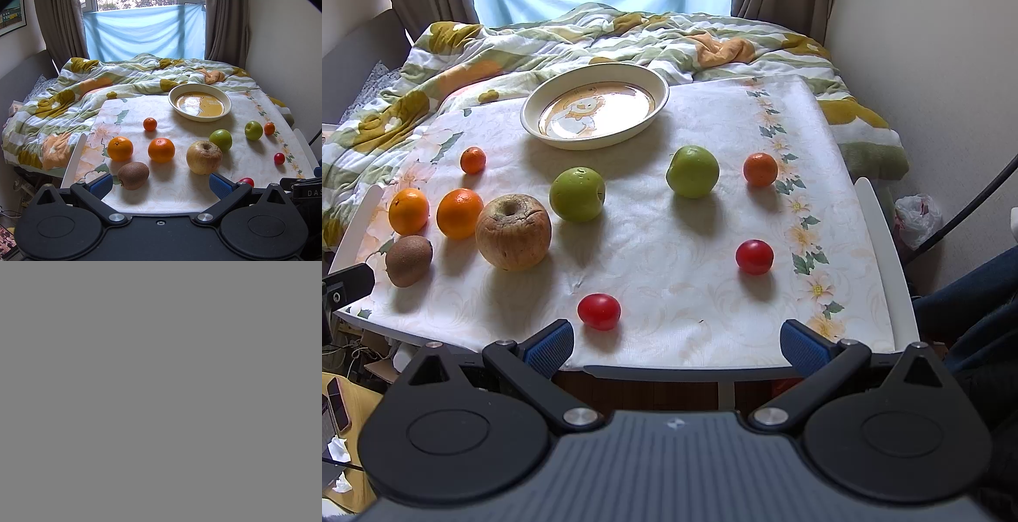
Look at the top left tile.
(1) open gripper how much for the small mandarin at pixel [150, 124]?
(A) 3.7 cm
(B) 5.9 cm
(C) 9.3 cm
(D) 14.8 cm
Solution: A
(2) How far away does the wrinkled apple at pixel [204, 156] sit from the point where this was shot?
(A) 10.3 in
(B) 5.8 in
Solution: A
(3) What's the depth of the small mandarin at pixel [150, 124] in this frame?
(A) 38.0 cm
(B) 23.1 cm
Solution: A
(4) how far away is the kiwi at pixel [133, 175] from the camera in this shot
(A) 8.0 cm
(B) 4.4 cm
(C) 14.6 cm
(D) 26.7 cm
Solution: D
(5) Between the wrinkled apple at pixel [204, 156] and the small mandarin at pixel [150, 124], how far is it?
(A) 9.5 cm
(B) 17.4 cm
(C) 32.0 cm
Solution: B
